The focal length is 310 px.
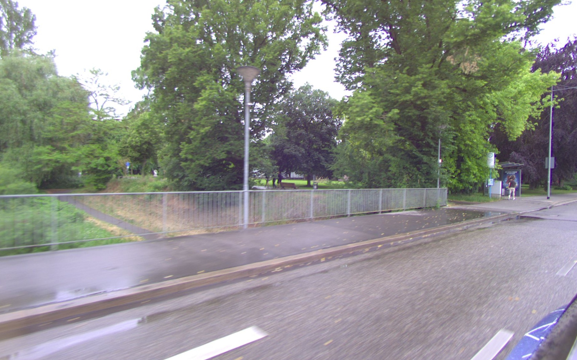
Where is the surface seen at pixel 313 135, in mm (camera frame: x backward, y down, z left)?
(-37524, -5139, -2966)

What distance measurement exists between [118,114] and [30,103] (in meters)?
10.9

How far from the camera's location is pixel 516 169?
27.9m

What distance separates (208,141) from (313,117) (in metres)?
18.9

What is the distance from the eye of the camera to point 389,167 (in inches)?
727

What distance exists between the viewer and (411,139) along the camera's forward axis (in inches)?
680

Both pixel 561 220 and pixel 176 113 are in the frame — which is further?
pixel 176 113

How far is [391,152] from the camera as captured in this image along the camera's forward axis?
18.0 m

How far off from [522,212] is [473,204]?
120 inches

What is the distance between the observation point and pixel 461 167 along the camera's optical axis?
963 inches

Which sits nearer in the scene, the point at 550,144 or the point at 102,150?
the point at 550,144

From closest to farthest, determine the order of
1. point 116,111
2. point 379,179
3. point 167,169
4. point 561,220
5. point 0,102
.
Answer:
point 561,220, point 379,179, point 167,169, point 0,102, point 116,111

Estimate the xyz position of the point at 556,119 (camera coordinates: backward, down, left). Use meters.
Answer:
(-31.36, -5.79, -26.56)

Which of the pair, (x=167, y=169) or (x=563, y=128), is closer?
(x=167, y=169)

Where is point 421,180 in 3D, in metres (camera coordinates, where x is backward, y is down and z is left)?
(-17.69, 0.00, -7.49)

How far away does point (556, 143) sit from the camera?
101ft

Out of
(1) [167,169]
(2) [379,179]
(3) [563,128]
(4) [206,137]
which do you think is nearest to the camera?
(2) [379,179]

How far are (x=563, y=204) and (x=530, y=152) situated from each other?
13373 mm

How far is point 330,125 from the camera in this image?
35760 mm

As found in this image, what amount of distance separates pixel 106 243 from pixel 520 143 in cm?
4351

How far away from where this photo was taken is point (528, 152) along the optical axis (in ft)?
106

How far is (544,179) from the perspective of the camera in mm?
38255

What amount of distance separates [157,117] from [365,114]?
16840mm
